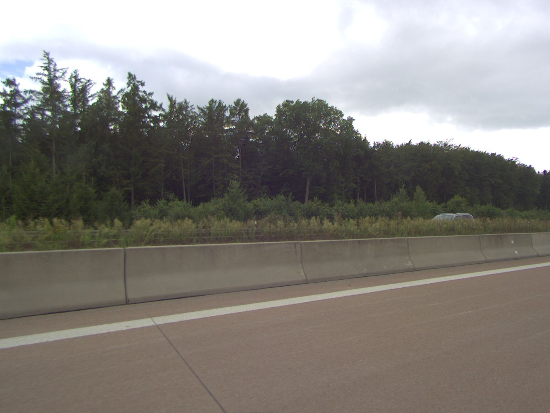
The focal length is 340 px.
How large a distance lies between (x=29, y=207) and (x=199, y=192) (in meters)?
38.5

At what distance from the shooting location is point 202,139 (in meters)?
79.2

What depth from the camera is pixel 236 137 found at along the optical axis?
78.1 metres

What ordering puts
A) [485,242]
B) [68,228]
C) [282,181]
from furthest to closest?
[282,181], [485,242], [68,228]

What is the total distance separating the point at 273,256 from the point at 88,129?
59672 millimetres

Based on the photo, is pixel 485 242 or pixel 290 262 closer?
pixel 290 262

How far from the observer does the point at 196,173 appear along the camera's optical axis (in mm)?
73721

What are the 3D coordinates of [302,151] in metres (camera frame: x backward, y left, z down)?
(-75.60, -5.95, -11.70)

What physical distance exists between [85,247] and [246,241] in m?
3.11

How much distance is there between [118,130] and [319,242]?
65487mm

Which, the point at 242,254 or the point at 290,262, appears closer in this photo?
the point at 242,254

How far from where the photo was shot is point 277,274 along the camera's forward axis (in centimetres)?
670

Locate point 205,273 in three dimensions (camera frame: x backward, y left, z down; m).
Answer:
(-5.98, 1.24, 1.14)

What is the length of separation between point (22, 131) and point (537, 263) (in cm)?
6587

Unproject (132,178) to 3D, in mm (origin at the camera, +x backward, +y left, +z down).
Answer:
(-59202, 25381, -4857)

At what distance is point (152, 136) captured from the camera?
61.8 meters

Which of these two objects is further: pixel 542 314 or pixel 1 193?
pixel 1 193

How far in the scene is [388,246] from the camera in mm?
8715

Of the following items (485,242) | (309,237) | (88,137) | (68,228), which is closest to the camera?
(68,228)

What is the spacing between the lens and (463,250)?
10.5m

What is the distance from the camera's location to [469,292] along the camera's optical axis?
638 cm

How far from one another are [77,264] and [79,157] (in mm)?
58813

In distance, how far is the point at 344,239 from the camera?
7902 millimetres
